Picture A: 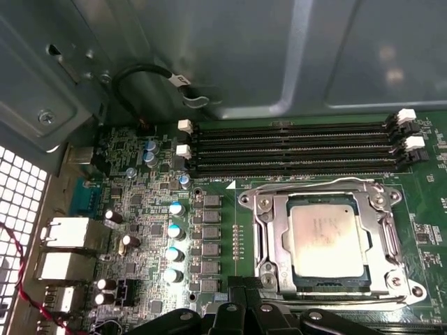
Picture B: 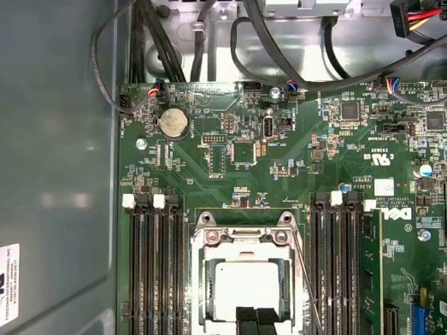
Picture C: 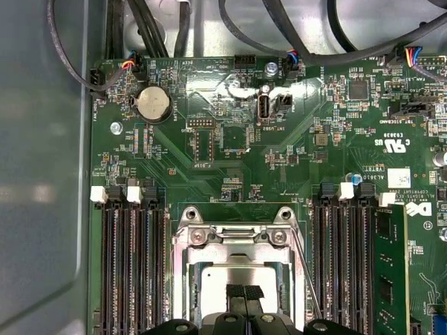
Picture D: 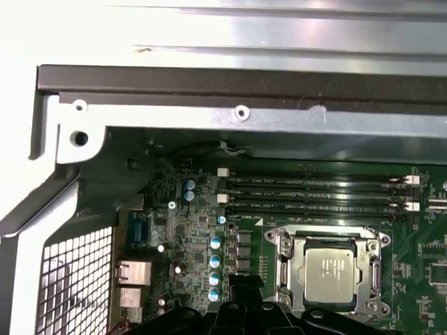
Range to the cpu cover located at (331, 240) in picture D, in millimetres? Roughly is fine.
222
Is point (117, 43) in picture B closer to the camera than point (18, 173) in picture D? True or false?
false
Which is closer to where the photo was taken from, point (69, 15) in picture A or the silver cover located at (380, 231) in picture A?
point (69, 15) in picture A
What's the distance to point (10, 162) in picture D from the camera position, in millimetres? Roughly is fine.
86
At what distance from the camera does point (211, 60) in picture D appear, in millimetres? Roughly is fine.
269
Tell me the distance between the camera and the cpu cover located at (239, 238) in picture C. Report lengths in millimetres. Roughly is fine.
167
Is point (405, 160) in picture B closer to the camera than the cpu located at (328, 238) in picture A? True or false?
false
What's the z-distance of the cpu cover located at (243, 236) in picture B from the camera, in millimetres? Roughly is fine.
225
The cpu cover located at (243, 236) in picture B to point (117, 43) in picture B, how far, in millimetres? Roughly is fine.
162
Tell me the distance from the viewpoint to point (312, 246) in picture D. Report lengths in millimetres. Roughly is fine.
221
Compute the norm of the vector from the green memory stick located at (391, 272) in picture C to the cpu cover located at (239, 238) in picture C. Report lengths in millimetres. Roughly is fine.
79
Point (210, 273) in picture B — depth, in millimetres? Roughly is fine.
228
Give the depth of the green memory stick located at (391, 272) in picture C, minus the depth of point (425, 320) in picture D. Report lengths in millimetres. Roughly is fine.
-74
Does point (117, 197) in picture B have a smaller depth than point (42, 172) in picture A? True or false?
false
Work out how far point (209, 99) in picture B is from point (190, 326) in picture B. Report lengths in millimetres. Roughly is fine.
159
